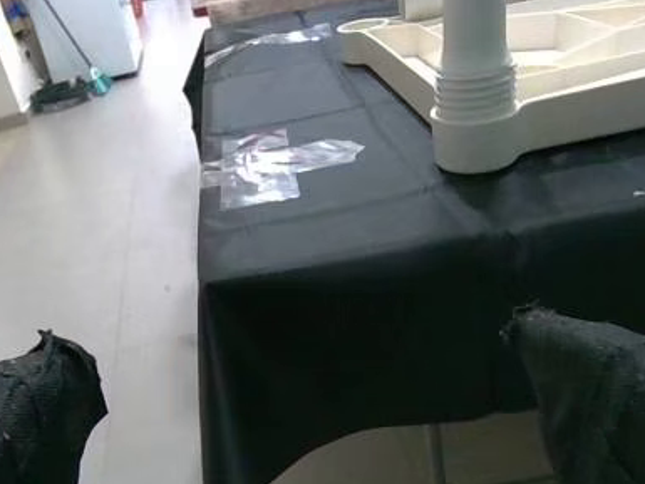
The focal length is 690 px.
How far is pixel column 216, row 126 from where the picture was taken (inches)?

Looks like 23.4 inches.

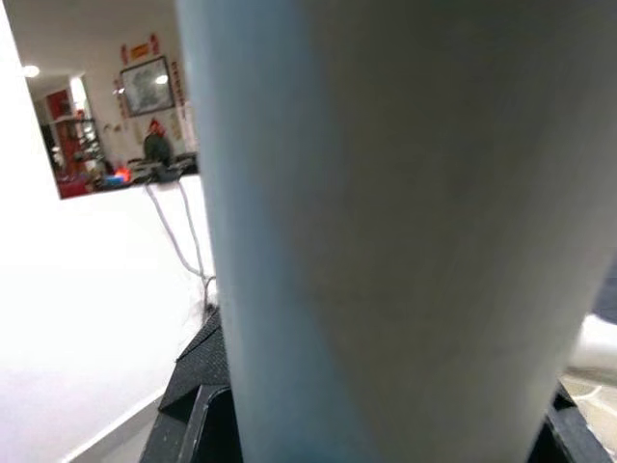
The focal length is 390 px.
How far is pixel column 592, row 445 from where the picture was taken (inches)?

Looks like 2.4 inches.

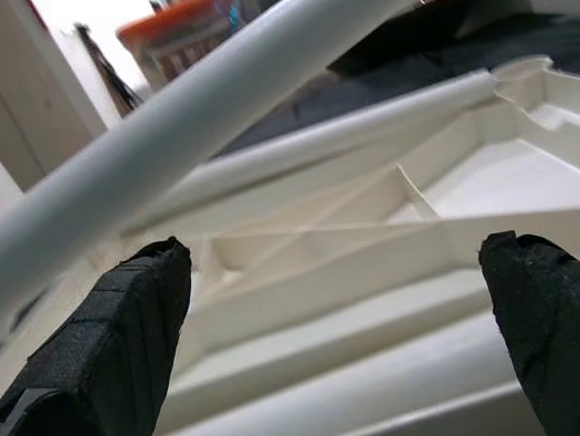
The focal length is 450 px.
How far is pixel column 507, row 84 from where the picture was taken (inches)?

Looks like 13.3 inches.

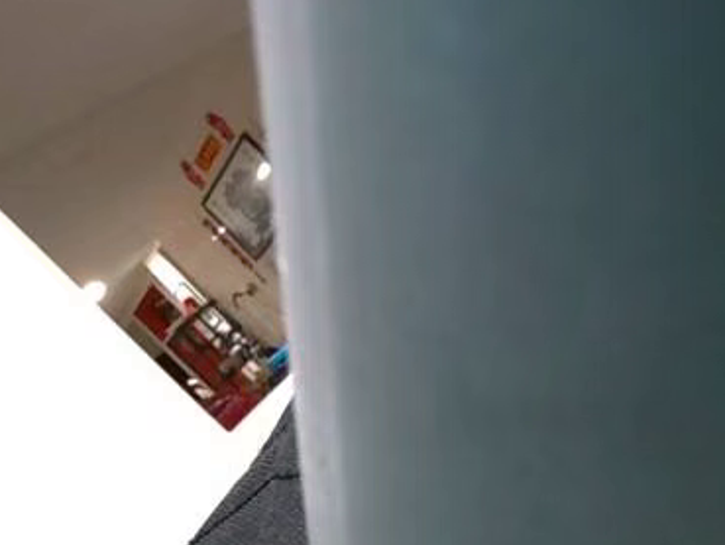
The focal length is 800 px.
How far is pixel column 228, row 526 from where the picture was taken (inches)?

Looks like 3.1 inches.

